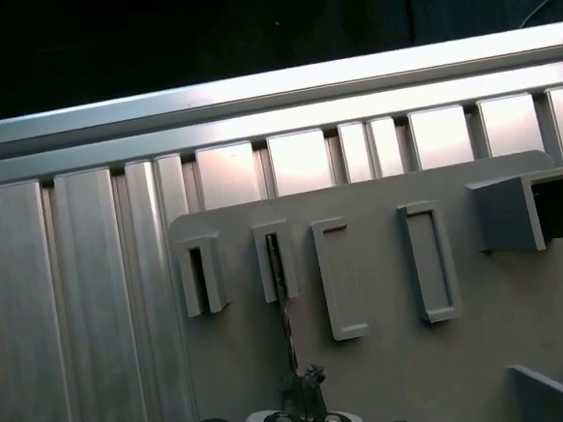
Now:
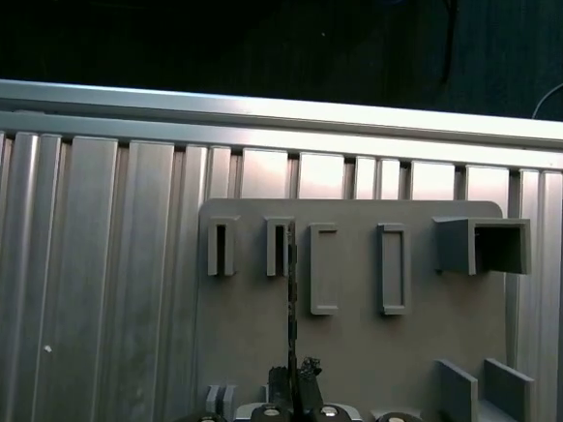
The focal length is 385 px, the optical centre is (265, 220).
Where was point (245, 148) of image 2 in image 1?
[197, 150]
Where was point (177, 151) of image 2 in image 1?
[115, 175]
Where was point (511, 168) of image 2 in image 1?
[534, 92]
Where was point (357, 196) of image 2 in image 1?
[352, 177]
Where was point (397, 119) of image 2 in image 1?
[376, 67]
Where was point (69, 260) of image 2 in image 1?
[12, 343]
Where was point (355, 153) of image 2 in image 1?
[335, 121]
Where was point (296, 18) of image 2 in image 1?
[245, 13]
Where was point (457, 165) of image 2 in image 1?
[465, 104]
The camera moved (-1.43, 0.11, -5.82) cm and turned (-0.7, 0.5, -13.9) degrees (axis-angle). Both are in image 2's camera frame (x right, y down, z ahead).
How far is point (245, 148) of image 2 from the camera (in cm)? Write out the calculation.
Match in image 1: (197, 150)
Lens distortion: small
With the camera's turn undone = (197, 150) rotated by (0.7, -0.5, 13.9) degrees = (213, 130)
Disparity in x = 213 - 245 = -32 px
Pixels from centre = 213 - 265 = -52 px
Depth = (focal length * move right - pixels from centre * move ahead) / disparity = (385 * (-1.43) - (-52) * (-5.82)) / (-32) = (-550.55 - 302.64) / (-32) = -853.19 / (-32) = 26.7 cm
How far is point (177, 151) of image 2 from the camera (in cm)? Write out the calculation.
Match in image 1: (115, 175)
Lens distortion: small
With the camera's turn undone = (115, 175) rotated by (0.7, -0.5, 13.9) degrees = (127, 135)
Disparity in x = 127 - 177 = -50 px
Pixels from centre = 127 - 265 = -138 px
Depth = (focal length * move right - pixels from centre * move ahead) / disparity = (385 * (-1.43) - (-138) * (-5.82)) / (-50) = (-550.55 - 803.16) / (-50) = -1353.71 / (-50) = 27.1 cm
